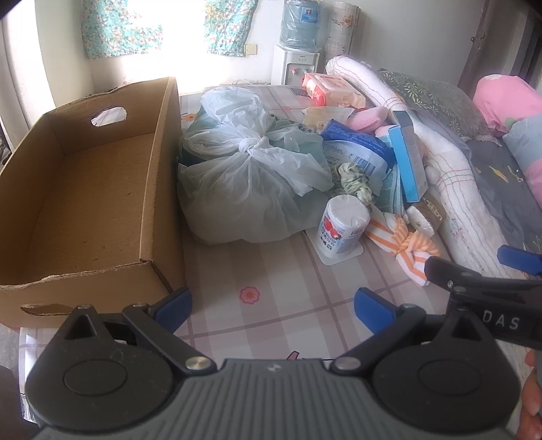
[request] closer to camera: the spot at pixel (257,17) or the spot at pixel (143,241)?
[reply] spot at pixel (143,241)
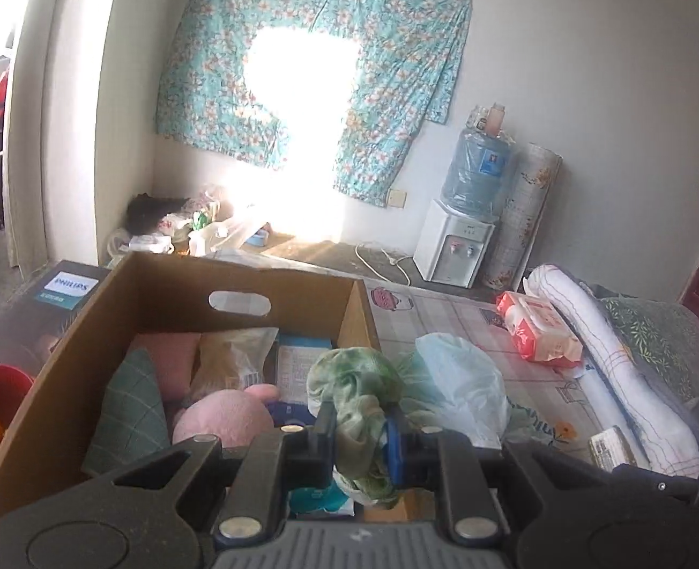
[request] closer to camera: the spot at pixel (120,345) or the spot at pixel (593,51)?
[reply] spot at pixel (120,345)
